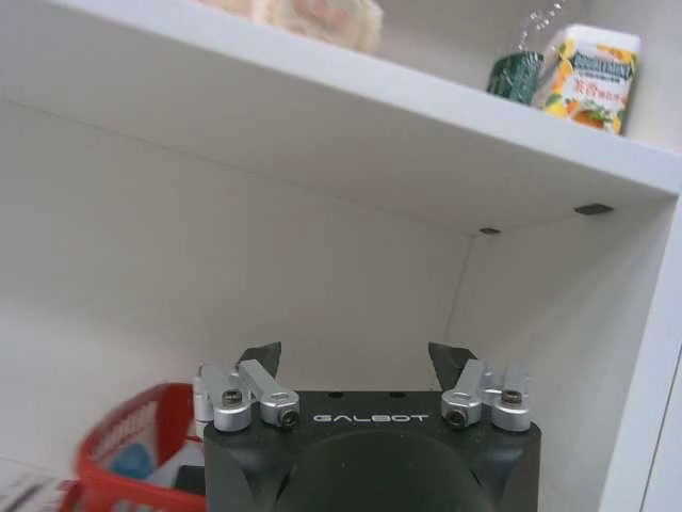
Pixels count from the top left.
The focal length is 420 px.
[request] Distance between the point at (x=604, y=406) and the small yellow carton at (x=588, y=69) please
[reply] ~7.0 in
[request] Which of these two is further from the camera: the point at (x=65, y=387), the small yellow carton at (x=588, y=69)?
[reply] The point at (x=65, y=387) is more distant.
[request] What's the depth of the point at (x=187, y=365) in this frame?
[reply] Roughly 15.7 in from the viewpoint.
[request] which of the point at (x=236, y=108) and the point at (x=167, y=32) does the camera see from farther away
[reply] It's the point at (x=236, y=108).
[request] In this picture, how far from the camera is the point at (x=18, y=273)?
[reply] Roughly 15.4 in from the viewpoint.
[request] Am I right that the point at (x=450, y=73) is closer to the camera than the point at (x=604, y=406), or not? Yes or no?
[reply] no
